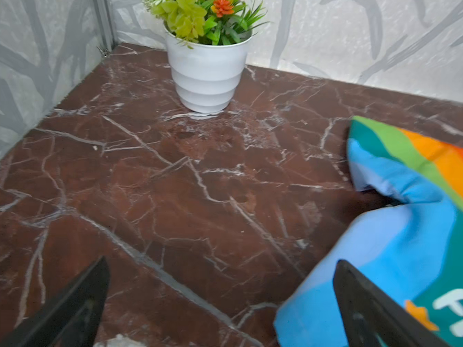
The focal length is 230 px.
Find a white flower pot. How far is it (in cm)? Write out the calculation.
Position in the image: (206, 67)
Edges: (171, 71), (240, 75)
Apparent span = √((240 - 171)² + (75 - 71)²) = 69 px
True span ≈ 10.1 cm
Distance = focal length × true span / apparent span = 230 × 10.1 / 69 = 33.7 cm
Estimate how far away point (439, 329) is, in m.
0.185
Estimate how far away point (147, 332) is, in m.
0.189
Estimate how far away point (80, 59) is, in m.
0.483
